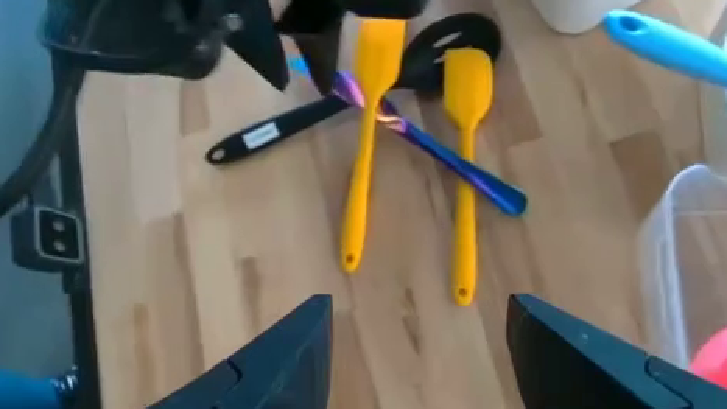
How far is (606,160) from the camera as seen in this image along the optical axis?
15.10 inches

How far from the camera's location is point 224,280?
16.59 inches

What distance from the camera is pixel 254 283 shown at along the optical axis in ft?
1.362

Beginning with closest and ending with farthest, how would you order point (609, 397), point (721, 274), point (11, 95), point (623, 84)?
point (609, 397) → point (721, 274) → point (623, 84) → point (11, 95)

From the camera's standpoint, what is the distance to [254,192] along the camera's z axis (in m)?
0.438

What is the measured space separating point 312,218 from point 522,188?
17.0 centimetres

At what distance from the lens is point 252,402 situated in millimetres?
61

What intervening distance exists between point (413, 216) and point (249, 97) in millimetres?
188

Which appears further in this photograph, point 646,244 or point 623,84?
point 623,84

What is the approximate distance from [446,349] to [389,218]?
11.0cm

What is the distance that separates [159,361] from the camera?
0.414 metres

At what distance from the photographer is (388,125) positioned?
411mm

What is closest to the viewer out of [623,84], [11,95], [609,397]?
[609,397]

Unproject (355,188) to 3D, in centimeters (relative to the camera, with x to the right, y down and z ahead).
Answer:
(-0.6, -1.2, 40.4)

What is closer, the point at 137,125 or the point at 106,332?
the point at 106,332

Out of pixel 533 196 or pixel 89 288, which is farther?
pixel 89 288

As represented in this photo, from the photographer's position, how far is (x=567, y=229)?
37.6 cm

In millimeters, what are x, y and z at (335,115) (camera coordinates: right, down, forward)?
(-24, -76, 441)

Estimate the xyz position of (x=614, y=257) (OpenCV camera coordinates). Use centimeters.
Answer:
(18.4, 3.9, 36.3)

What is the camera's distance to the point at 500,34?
40.9 cm

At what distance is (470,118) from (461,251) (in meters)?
0.106

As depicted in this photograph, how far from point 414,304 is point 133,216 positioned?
263 mm

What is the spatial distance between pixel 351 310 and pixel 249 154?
6.44 inches
